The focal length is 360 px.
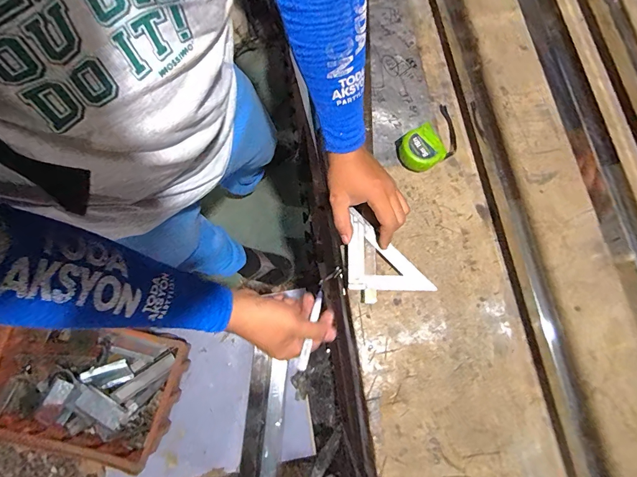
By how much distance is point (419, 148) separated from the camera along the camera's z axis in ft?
1.840

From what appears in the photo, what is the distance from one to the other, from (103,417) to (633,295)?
4.315 ft

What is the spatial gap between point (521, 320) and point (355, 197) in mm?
307

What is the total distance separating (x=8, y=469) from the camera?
110.6 cm

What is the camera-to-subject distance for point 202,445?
1139 mm

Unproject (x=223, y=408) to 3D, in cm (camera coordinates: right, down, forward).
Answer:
(-31.6, 56.2, 119.0)

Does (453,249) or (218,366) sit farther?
(218,366)

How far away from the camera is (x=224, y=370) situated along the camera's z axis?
122.4cm

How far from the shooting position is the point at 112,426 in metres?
1.065

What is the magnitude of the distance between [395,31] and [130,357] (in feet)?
3.868

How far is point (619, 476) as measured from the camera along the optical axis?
466mm

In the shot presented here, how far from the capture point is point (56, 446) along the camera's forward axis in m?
1.030

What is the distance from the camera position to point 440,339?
520mm

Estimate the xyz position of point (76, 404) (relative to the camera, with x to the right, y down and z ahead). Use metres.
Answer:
(-0.731, 0.500, 1.086)

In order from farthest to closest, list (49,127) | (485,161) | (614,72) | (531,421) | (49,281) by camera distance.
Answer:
(614,72)
(485,161)
(531,421)
(49,281)
(49,127)

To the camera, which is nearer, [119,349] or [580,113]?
[580,113]

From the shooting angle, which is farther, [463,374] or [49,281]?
[463,374]

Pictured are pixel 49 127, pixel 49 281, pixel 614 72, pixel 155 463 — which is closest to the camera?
pixel 49 127

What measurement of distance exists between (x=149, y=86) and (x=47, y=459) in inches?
53.56

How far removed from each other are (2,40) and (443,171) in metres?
0.546

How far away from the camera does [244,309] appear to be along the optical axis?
16.68 inches

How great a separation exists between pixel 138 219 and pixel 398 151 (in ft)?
1.314

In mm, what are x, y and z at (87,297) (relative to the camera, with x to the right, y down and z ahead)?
(-204, 53, 318)
